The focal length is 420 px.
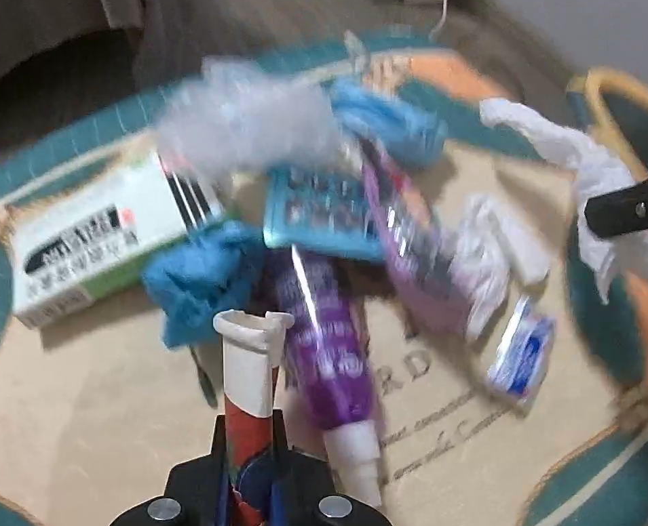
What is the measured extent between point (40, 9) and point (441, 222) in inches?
27.54

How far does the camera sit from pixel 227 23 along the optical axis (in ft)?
2.772

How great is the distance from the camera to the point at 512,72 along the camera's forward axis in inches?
31.67

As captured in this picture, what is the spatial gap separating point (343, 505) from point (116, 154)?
27.2cm

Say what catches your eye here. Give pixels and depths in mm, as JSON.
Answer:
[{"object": "purple tube", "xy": [323, 346], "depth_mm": 174}, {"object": "flattened red-and-white paper cup", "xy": [248, 366], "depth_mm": 85}, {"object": "rug", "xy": [62, 420], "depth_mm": 172}]

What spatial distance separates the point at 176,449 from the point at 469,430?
14.3 centimetres

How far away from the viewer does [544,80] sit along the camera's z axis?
80.8 cm

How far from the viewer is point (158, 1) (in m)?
0.582

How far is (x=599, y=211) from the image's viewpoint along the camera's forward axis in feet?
0.533

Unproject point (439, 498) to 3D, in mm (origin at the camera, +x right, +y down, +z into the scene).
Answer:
(58, 105, 167)

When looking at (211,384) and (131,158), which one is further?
(131,158)

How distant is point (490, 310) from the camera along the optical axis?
209mm

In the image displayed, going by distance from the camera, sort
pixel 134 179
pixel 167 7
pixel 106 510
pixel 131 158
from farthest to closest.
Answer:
pixel 167 7 → pixel 131 158 → pixel 134 179 → pixel 106 510

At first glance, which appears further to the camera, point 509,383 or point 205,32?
point 205,32

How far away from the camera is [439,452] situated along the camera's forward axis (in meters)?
0.179

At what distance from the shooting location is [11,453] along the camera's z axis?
0.515 feet

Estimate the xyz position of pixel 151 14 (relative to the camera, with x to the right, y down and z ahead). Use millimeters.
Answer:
(-268, -442, 584)
